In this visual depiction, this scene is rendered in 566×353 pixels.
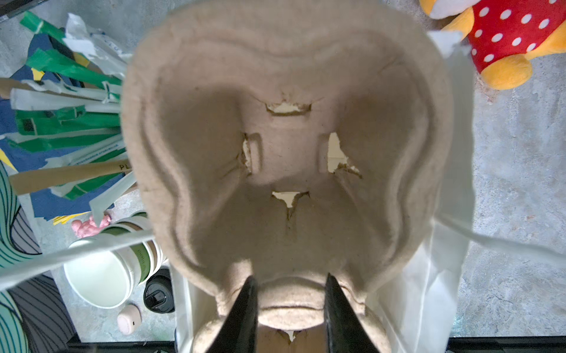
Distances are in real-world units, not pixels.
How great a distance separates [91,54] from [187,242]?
0.14 meters

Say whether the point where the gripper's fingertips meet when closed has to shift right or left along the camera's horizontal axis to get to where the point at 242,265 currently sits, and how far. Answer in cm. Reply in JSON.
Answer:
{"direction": "left", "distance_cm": 2.1}

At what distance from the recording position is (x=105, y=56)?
12.8 cm

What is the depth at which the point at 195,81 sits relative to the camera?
0.199 ft

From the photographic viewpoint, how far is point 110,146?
0.20 meters

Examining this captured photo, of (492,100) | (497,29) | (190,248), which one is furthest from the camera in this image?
(492,100)

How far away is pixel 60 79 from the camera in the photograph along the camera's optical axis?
0.534ft

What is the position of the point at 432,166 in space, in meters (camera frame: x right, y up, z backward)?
(0.046, 0.002, -0.065)

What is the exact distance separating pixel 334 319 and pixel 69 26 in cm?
21.4

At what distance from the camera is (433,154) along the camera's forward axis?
0.06 m

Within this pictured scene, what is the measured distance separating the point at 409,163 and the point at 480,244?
1.269 ft

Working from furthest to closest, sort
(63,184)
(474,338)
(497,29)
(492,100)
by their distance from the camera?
(474,338)
(492,100)
(497,29)
(63,184)

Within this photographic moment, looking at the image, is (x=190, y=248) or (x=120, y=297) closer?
(x=190, y=248)

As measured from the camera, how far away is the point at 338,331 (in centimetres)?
6.5

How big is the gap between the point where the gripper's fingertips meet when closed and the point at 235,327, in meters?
0.03

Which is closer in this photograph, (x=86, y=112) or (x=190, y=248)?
(x=190, y=248)

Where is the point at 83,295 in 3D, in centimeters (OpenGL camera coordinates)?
(-25.7, -14.1, -24.6)

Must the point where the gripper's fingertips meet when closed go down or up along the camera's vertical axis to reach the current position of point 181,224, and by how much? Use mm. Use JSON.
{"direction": "up", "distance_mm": 33}

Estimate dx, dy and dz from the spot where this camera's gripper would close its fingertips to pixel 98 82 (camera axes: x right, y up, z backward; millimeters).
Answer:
(-161, 123, -73)

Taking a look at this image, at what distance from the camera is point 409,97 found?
0.06 meters

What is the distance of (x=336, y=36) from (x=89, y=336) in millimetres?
850

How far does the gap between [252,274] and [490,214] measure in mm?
399

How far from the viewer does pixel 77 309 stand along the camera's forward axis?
0.52 m

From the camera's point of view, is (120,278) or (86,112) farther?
(120,278)

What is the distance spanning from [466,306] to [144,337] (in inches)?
27.95

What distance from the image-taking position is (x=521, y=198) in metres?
0.30

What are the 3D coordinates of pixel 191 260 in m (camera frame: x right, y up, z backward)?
(-0.040, -0.033, -0.080)
